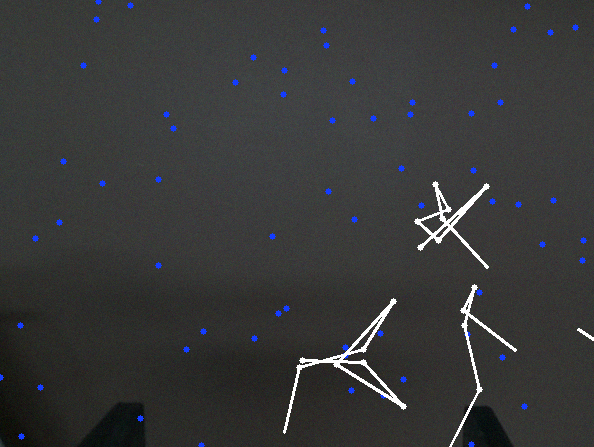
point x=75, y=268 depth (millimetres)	572
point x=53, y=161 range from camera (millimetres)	560
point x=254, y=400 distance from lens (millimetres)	588
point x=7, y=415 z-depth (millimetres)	590
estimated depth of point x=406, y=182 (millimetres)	560
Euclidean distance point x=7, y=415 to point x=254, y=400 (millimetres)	256
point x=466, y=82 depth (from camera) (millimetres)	547
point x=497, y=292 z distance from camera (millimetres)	574
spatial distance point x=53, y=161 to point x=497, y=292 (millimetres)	481
